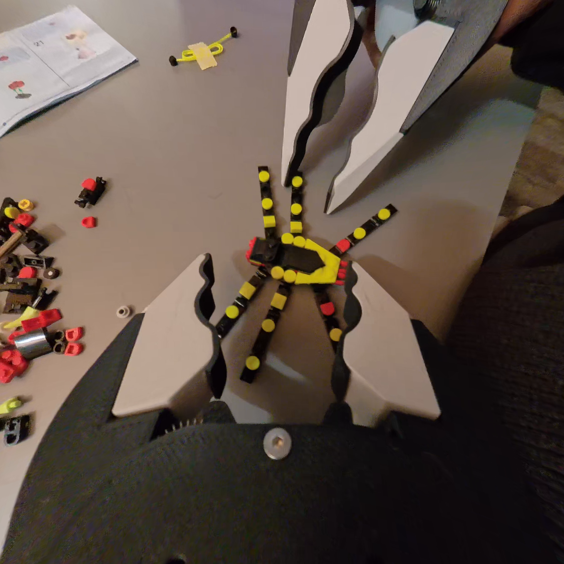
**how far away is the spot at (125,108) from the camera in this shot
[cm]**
20.3 cm

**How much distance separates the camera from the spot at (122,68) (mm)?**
216 mm

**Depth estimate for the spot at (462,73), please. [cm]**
11.1 cm

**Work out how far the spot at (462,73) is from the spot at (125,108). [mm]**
243 mm

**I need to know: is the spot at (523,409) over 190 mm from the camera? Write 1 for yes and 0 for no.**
0

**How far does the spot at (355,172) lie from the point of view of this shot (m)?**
0.148 m

